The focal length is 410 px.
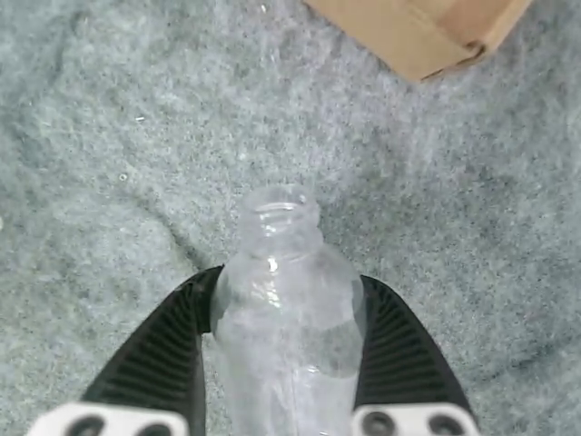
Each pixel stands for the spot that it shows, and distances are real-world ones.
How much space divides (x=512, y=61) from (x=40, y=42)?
180 mm

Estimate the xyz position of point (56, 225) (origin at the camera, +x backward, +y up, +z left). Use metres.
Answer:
(-0.164, -0.003, 0.097)

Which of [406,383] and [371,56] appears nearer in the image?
[406,383]

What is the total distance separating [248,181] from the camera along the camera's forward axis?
16.5 cm

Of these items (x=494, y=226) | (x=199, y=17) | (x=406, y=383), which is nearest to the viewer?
(x=406, y=383)

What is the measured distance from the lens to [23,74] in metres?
0.15

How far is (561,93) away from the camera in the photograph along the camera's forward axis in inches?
6.45

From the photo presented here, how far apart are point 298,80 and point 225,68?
2.8cm

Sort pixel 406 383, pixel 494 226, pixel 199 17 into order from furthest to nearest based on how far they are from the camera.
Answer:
1. pixel 494 226
2. pixel 199 17
3. pixel 406 383

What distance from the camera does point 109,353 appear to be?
176 mm

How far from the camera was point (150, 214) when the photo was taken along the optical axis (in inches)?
6.49

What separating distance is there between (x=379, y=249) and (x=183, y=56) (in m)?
0.11

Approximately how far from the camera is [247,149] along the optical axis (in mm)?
162

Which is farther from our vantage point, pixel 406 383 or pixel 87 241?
pixel 87 241

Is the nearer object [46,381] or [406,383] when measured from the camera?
[406,383]

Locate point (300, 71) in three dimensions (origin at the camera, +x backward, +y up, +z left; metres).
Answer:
(-0.157, 0.056, -0.001)

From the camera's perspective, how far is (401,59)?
142 millimetres

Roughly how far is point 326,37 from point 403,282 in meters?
0.10

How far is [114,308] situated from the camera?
17.2 cm

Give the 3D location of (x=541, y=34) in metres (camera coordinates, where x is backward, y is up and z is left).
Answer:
(-0.159, 0.071, -0.094)

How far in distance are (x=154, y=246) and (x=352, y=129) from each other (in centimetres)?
9.3

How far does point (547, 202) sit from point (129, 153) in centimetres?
17.2

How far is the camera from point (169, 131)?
160 millimetres
